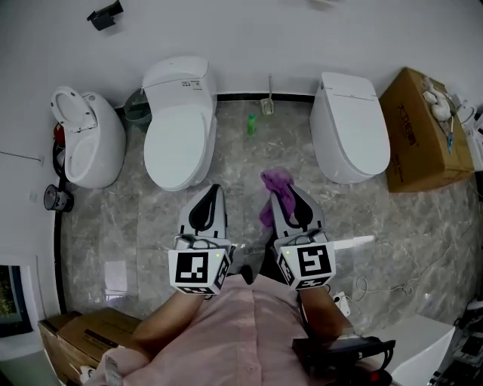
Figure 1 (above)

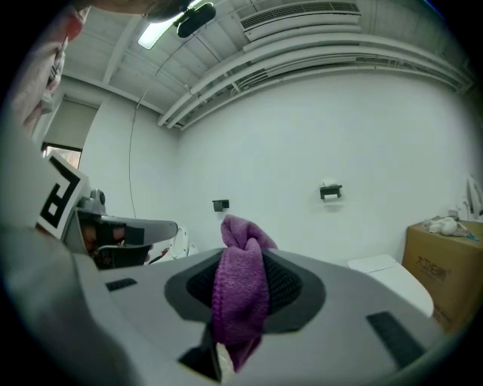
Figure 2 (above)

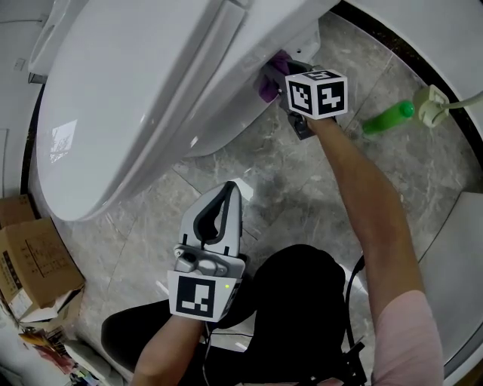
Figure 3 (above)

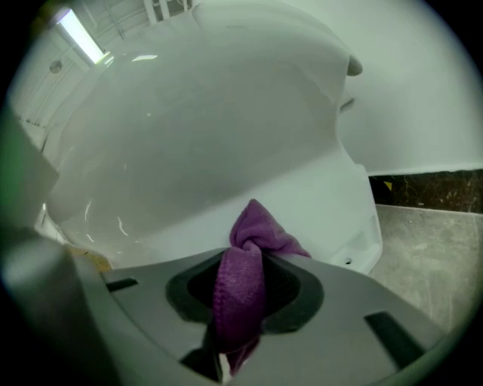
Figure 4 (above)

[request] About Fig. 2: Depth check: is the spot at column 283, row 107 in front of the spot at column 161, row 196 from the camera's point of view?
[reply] yes
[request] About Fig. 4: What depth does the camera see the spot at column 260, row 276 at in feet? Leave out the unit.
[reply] 0.3
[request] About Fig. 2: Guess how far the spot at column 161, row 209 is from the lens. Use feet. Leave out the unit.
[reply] 5.3
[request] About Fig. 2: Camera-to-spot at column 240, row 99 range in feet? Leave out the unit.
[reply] 4.5
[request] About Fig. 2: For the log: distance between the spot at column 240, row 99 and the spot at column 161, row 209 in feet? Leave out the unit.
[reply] 6.9
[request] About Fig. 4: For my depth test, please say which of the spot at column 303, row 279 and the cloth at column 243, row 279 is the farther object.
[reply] cloth at column 243, row 279
